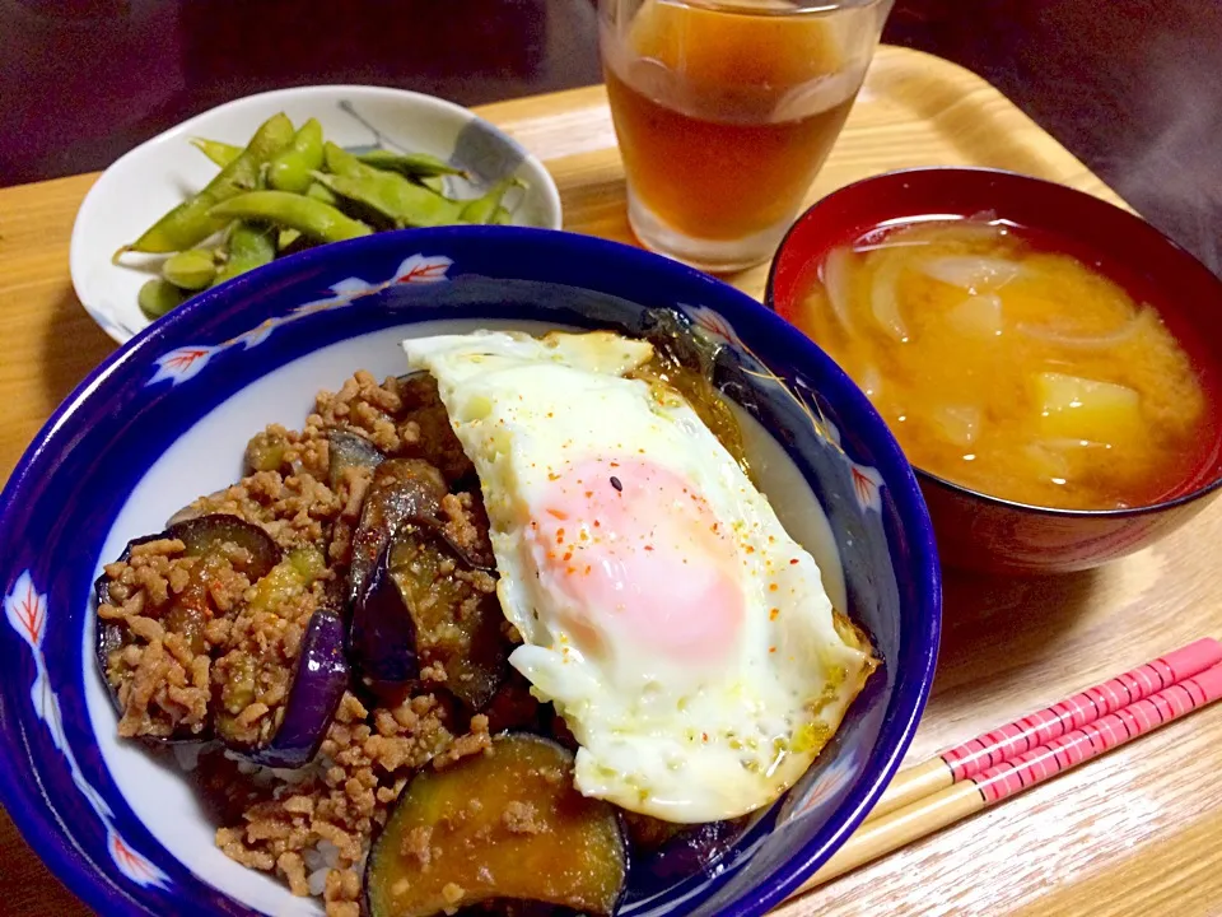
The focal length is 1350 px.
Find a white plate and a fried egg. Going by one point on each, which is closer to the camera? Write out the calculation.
White plate: pixel (234, 124), depth ≈ 41.4 cm
Fried egg: pixel (644, 576), depth ≈ 26.6 cm
Depths: 26.6 < 41.4
Answer: fried egg
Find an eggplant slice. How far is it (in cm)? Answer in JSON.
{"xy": [191, 597], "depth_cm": 26.2}
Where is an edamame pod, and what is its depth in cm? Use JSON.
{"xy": [215, 192], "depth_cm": 39.1}
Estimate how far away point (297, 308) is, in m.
0.284
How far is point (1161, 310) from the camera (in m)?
0.345
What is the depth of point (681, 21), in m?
0.358
